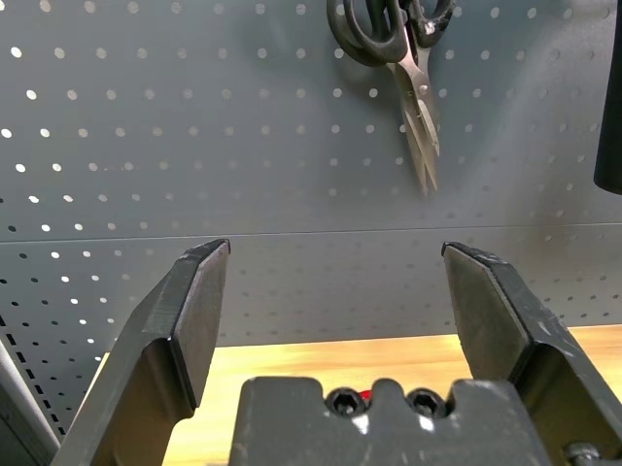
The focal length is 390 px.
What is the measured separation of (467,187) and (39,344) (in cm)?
37.5

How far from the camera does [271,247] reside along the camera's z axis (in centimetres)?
30.0

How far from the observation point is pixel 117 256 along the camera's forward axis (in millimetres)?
292

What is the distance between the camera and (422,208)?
0.971 feet

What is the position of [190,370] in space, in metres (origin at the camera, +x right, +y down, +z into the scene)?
(-0.028, 0.032, 0.091)

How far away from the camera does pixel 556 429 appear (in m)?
0.073

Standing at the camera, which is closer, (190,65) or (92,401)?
(92,401)

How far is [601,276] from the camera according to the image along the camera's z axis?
13.77 inches

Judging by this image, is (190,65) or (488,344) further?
(190,65)

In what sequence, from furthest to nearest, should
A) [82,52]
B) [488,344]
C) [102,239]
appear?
[102,239]
[82,52]
[488,344]

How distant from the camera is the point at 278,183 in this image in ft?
0.901

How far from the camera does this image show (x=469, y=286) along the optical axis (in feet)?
0.339

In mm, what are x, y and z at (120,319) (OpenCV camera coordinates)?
(-158, 72, 320)

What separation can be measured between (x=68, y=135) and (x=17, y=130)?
3.0 centimetres

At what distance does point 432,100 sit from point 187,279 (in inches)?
7.74

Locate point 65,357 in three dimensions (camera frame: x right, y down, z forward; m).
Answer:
(-0.214, 0.109, 0.335)

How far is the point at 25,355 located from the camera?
0.330 metres

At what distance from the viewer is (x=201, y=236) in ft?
0.950

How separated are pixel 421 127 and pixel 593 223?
190 mm

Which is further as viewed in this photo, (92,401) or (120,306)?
(120,306)

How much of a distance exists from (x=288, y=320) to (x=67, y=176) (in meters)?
0.201

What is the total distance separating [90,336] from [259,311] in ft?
0.475

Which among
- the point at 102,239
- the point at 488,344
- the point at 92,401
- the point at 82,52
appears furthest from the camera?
the point at 102,239
